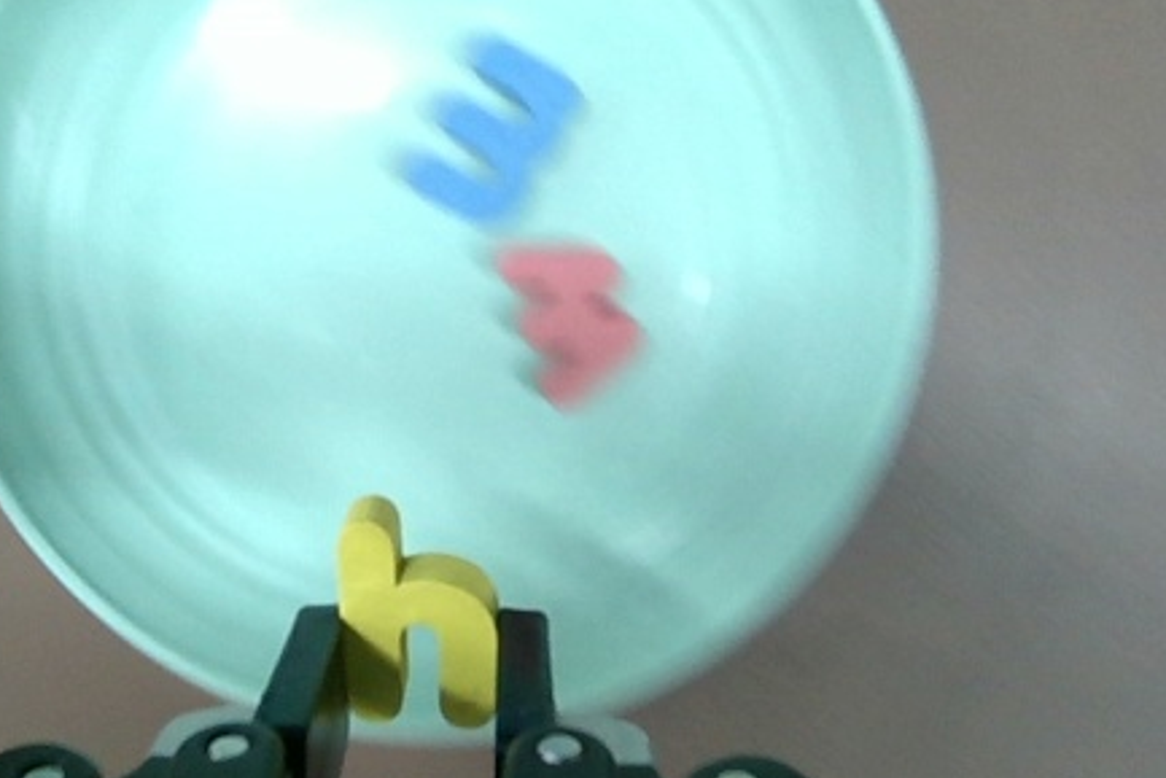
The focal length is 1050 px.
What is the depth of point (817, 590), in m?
0.24
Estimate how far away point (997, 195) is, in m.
0.23
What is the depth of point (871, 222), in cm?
21.2
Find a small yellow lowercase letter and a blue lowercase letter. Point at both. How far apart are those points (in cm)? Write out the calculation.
Small yellow lowercase letter: pixel (405, 617), depth ≈ 14.8 cm
Blue lowercase letter: pixel (499, 135), depth ≈ 21.8 cm
Gap across the image ≈ 8.1 cm
Depth gap = 21.8 - 14.8 = 7.0 cm
Total distance = √(gap across the image² + depth gap²) = √(8.1² + 7.0²) = 10.7 cm
